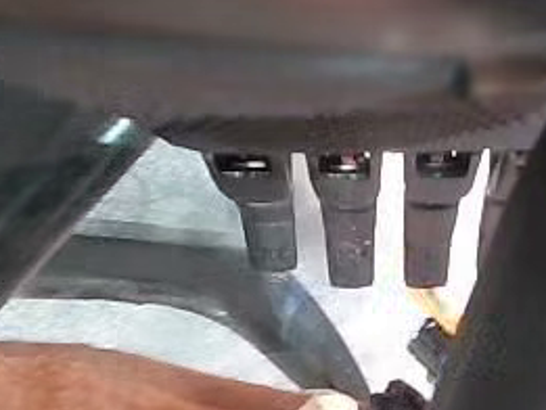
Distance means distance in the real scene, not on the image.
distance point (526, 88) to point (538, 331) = 1.0 inches
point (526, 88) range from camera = 2.6 inches
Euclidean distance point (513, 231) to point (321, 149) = 1.4 inches
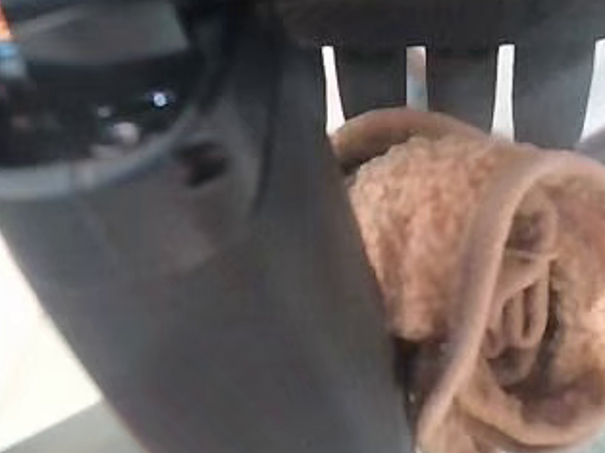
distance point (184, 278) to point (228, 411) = 0.9 inches
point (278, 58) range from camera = 2.6 inches
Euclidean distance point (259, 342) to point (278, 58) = 1.3 inches
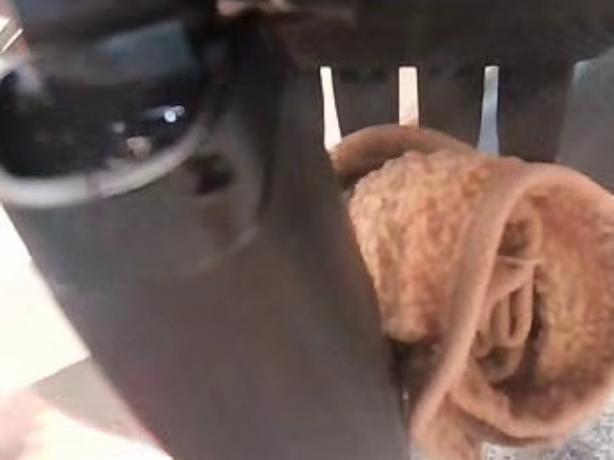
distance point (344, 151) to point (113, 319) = 1.9 inches
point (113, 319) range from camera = 2.9 inches
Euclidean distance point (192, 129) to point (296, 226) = 0.7 inches
